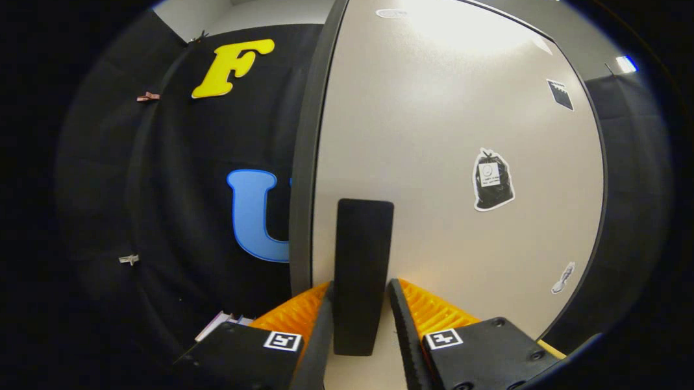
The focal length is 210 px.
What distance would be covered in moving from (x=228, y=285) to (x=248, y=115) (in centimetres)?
62.9

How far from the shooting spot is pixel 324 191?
150 millimetres

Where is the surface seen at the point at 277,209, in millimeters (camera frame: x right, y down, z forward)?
(-202, 48, 595)

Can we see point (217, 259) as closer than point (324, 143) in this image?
No

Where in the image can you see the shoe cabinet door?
(450, 143)

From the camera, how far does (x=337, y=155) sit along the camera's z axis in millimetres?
151

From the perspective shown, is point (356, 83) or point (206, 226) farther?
point (206, 226)

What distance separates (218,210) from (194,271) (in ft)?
0.874

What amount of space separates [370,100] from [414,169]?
0.232ft

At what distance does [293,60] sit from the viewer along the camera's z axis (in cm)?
60.8

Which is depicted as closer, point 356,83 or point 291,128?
point 356,83

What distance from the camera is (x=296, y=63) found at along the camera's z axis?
0.610m

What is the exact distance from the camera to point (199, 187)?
0.563m

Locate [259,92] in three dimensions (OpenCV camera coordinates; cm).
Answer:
(-30.3, -39.1, 59.6)

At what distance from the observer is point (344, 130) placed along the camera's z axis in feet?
0.495

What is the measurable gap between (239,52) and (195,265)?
2.992 feet

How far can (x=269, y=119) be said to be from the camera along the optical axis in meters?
0.604

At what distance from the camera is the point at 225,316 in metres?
0.330
